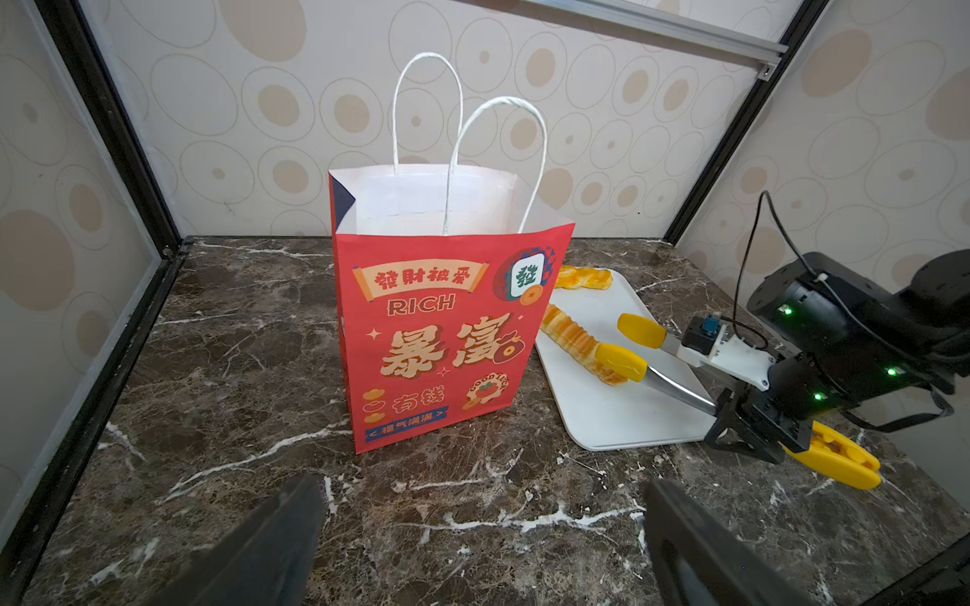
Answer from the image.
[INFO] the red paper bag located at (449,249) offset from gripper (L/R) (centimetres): left by 2.5
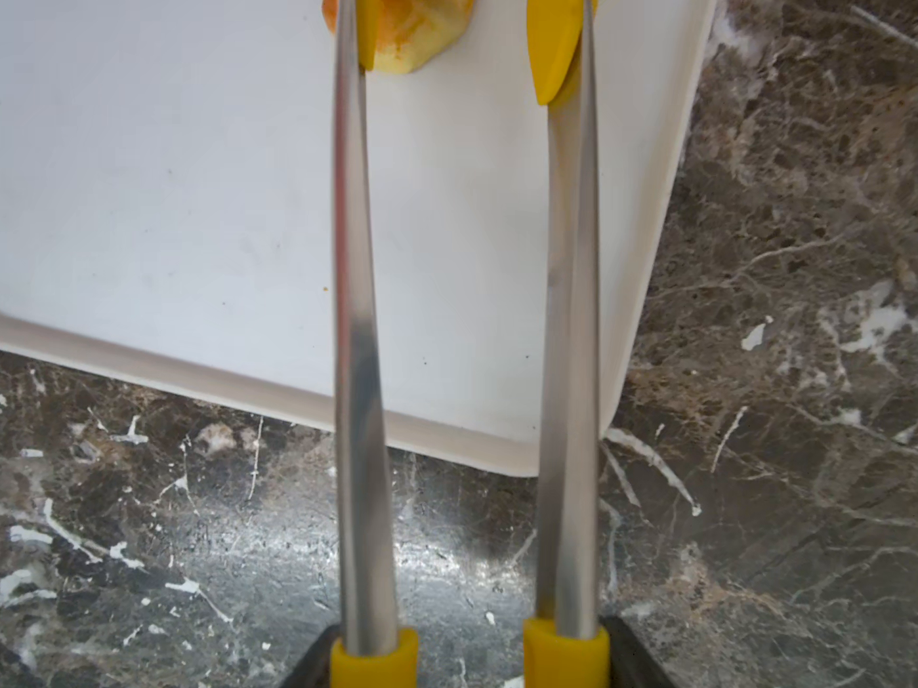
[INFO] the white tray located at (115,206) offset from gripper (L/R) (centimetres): left by 14.0
